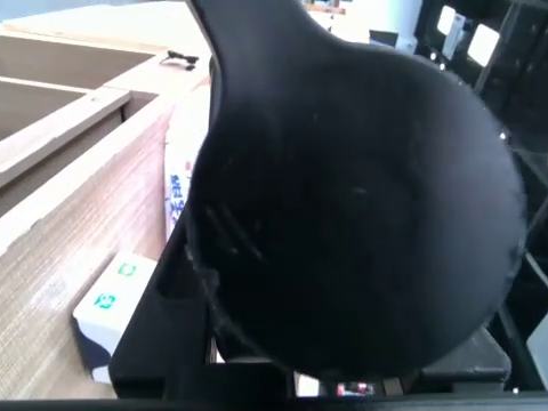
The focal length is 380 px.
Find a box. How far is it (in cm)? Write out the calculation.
Position in the image: (106, 307)
Edge pixels: (85, 365), (128, 253)
Apparent size = sqrt((128 - 85)^2 + (365 - 253)^2) = 120 px
Physical size ≈ 11.9 cm
Depth = focal length * physical size / apparent size = 380 * 11.9 / 120 = 37.7 cm
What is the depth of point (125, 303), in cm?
36.8
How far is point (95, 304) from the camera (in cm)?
35.9
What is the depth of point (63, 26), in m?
1.06
